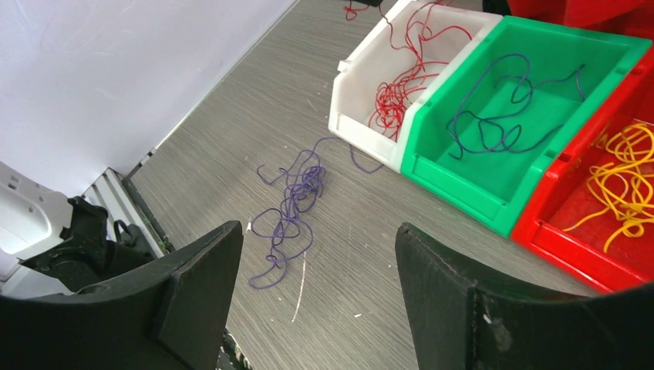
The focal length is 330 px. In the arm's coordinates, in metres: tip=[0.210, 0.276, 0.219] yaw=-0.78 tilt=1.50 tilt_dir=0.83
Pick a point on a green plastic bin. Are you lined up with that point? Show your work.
Green plastic bin: at (510, 177)
Going straight down, the gripper lands at: (412, 326)
Offset right in the picture ≈ 0.117 m
Offset up in the picture ≈ 0.125 m
Picture right, in the arm's axes = (cos(yaw), sin(yaw)) = (cos(-0.78), sin(-0.78)) = (0.711, -0.703)
Picture up, in the arm's axes = (-sin(yaw), cos(yaw)) = (0.703, 0.711)
Move = offset right × picture right + offset up × picture up = 0.117 × (0.711, -0.703) + 0.125 × (0.703, 0.711) = (0.171, 0.007) m
Goal = tip + move = (0.210, 0.276) + (0.171, 0.007) = (0.381, 0.283) m
Distance to move = √(0.171² + 0.007²) = 0.171 m
Lined up (within 0.02 m)? 0.171 ≥ 0.02, so no
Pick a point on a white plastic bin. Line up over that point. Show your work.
White plastic bin: at (375, 62)
Going straight down, the gripper lands at: (412, 326)
Offset right in the picture ≈ 0.016 m (measured in the arm's xy plane; from this camera angle, the point appears left of the landing spot)
Offset up in the picture ≈ 0.289 m
Picture right, in the arm's axes = (cos(yaw), sin(yaw)) = (cos(-0.78), sin(-0.78)) = (0.711, -0.703)
Picture up, in the arm's axes = (-sin(yaw), cos(yaw)) = (0.703, 0.711)
Move = offset right × picture right + offset up × picture up = 0.016 × (0.711, -0.703) + 0.289 × (0.703, 0.711) = (0.215, 0.194) m
Goal = tip + move = (0.210, 0.276) + (0.215, 0.194) = (0.425, 0.470) m
Distance to move = √(0.215² + 0.194²) = 0.290 m
Lined up before the move (within 0.02 m)? 0.290 ≥ 0.02, so no
